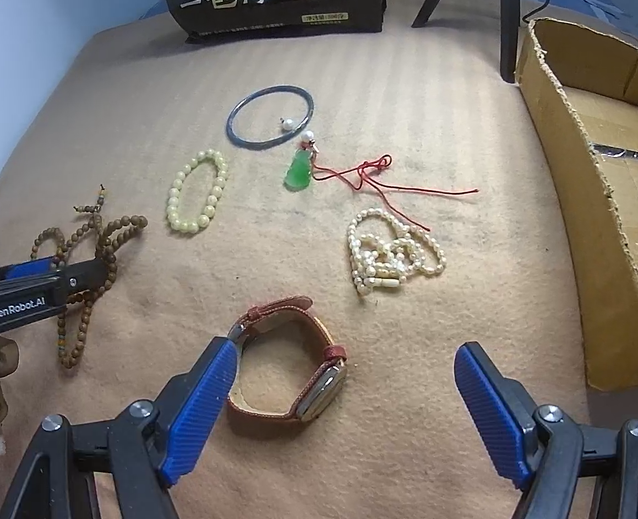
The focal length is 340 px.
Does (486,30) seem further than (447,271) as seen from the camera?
Yes

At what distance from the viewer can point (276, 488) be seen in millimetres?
139

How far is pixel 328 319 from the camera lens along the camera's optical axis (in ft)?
0.559

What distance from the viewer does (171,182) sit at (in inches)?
9.21

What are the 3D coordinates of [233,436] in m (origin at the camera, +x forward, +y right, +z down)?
(0.153, -0.045, 0.090)

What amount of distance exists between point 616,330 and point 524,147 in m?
0.143

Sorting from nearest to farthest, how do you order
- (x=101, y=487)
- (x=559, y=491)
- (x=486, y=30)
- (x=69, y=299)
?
1. (x=559, y=491)
2. (x=101, y=487)
3. (x=69, y=299)
4. (x=486, y=30)

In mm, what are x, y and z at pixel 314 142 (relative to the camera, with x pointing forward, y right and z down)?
(221, -4, -79)

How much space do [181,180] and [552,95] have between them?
0.253 m

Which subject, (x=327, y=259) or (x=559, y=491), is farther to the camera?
(x=327, y=259)

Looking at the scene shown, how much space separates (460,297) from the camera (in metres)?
0.161

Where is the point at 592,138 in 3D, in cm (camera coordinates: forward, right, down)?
(17.9, 20.2, -9.0)

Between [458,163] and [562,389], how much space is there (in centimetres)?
14.9

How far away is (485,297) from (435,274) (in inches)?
1.16

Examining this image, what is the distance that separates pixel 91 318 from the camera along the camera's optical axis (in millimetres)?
198

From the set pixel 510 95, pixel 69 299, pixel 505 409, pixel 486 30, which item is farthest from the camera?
pixel 486 30

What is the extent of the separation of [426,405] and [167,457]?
122 millimetres

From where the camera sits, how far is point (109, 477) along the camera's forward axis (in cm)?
15.1

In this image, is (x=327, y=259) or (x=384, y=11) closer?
(x=327, y=259)

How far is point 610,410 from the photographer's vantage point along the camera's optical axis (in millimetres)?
117

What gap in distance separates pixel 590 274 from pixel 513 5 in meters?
0.230

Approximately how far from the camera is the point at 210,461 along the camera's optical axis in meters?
0.149

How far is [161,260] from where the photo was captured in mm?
205
